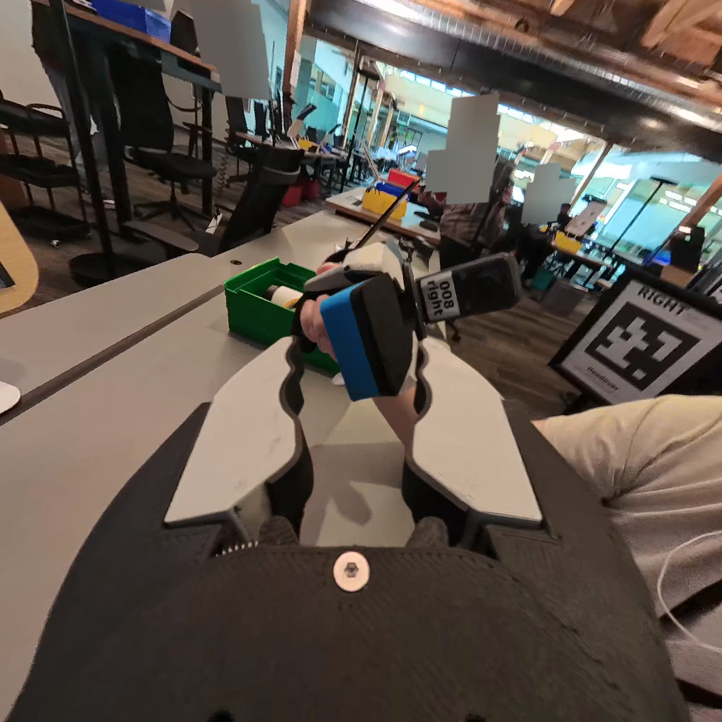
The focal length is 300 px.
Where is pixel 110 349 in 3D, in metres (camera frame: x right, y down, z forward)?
(-0.393, -0.018, 0.475)

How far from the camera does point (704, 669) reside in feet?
0.783

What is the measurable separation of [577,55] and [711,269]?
481.7cm

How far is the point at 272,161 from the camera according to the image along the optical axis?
105.1cm

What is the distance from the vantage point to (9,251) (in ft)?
1.051

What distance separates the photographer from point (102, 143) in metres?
2.214

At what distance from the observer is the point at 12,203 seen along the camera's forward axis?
79.35 inches

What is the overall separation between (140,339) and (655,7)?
6862 millimetres

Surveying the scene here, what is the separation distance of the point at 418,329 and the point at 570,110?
6907 millimetres

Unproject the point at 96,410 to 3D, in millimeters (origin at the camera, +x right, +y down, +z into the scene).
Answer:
(-340, 64, 389)

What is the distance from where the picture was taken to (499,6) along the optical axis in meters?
4.152

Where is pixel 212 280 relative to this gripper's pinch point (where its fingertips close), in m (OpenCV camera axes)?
(-0.361, -0.188, 0.596)

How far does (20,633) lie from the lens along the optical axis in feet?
0.755

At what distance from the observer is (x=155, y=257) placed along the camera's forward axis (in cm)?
122.5

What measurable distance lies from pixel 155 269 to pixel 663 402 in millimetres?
931

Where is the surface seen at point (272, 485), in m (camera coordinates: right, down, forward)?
(-0.019, 0.027, 0.067)

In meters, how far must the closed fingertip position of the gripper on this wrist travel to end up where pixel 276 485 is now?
0.087

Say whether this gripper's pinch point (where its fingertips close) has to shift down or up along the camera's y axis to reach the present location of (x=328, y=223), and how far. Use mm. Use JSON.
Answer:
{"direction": "up", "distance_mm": 739}

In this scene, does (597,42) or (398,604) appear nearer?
(398,604)

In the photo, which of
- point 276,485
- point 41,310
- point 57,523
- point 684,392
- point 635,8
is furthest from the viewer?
point 635,8

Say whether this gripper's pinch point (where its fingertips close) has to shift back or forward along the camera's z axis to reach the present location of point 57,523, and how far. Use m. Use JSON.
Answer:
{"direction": "forward", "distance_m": 0.144}

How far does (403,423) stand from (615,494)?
0.248 metres

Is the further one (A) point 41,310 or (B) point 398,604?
(A) point 41,310

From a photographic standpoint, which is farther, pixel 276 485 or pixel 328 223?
pixel 328 223

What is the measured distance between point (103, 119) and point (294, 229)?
1.605 meters

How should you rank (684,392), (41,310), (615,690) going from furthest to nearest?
(684,392)
(41,310)
(615,690)

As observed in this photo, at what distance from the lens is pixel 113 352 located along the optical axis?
474mm
